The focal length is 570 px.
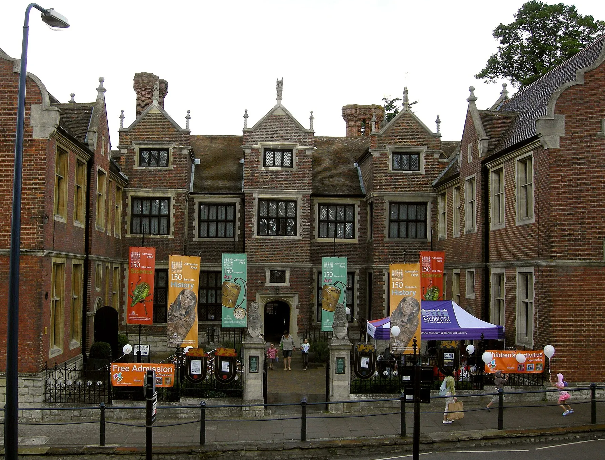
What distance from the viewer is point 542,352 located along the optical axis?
16.0 meters

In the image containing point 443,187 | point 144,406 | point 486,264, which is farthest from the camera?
point 443,187

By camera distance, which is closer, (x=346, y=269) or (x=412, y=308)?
(x=412, y=308)

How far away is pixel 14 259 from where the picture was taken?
27.8 feet

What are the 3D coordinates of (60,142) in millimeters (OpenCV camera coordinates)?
(-7081, -2571, 16570)

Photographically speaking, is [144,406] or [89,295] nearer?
[144,406]

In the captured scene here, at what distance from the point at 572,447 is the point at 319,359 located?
1229 cm

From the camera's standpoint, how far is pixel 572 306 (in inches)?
649

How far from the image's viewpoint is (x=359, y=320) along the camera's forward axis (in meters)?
27.4

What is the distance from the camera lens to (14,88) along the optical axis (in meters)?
15.7

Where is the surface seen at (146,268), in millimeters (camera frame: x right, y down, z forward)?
(-5746, 1416, 20928)

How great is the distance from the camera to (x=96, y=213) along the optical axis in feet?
67.5

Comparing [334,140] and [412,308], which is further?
[334,140]

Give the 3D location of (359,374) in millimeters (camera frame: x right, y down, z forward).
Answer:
(1592, 4055, 16007)

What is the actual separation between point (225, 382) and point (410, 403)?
514cm

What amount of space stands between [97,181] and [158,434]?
10.6 meters

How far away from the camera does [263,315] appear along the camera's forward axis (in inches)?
1029

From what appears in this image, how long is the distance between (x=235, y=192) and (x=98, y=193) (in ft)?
23.9

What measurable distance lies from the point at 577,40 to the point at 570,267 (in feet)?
71.8

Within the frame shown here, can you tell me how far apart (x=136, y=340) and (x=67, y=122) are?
10.1 meters

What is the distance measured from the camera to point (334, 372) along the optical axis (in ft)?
50.6

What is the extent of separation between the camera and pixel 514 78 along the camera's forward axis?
1430 inches

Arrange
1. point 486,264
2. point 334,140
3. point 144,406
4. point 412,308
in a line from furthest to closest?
1. point 334,140
2. point 486,264
3. point 412,308
4. point 144,406
